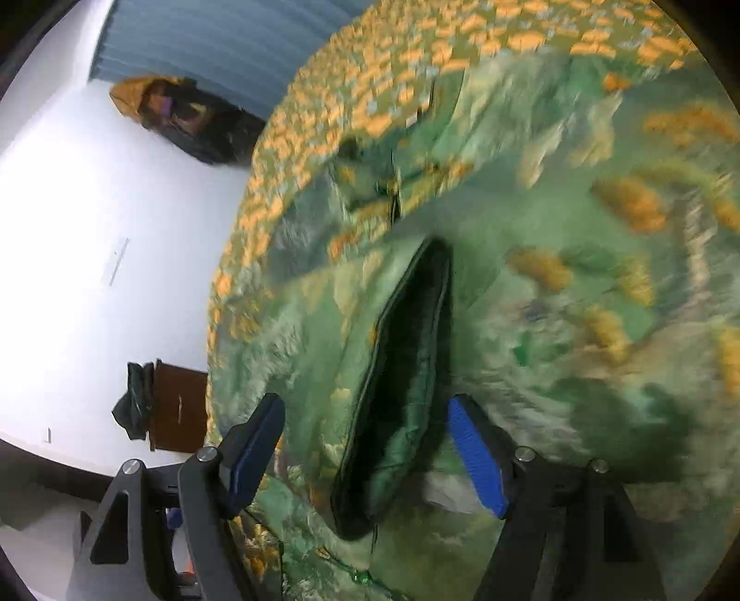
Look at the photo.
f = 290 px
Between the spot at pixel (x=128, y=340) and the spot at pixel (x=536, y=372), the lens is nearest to the spot at pixel (x=536, y=372).
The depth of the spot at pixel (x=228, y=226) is 1.9 m.
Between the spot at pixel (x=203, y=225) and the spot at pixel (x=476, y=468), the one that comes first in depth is the spot at pixel (x=476, y=468).
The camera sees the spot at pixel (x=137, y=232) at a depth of 1.3 m.
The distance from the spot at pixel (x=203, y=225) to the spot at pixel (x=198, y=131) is 0.7 m.
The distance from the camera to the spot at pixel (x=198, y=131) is 1.4 m.
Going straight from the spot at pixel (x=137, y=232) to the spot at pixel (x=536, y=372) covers 2.0 m.
